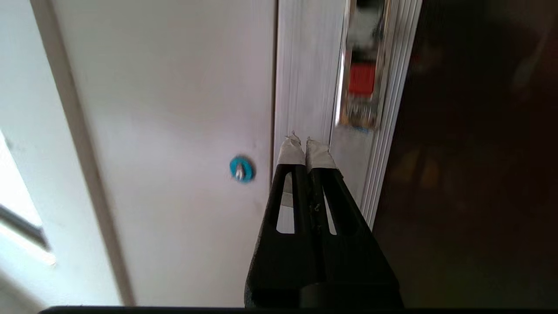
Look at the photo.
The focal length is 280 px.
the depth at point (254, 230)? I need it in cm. It's about 53.5 cm away.
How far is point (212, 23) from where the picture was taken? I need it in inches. The camera is 16.3 in from point (212, 23).
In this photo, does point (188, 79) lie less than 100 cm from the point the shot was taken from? yep
